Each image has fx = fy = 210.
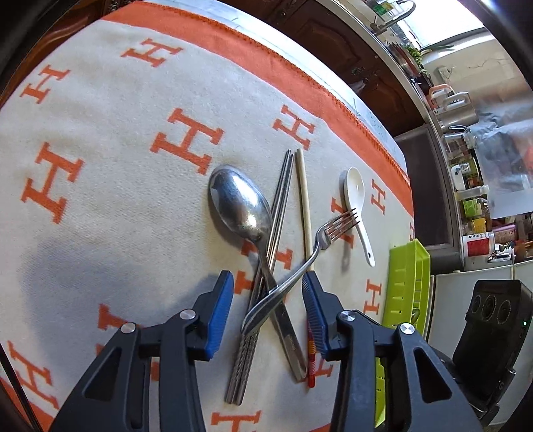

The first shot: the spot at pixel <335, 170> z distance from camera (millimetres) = 224
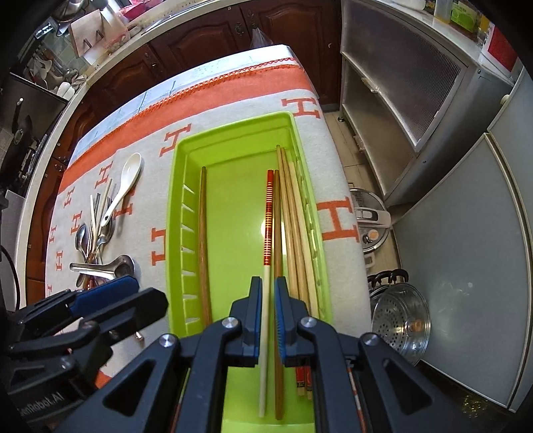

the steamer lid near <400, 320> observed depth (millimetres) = 511
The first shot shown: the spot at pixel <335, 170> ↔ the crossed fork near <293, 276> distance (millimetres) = 138
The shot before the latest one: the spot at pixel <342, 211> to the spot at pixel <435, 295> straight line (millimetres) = 625
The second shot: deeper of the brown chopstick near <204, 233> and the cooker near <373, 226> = cooker
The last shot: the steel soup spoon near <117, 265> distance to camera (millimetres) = 208
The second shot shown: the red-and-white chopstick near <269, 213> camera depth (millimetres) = 180
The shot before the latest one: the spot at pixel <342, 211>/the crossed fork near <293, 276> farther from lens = spot at pixel <342, 211>
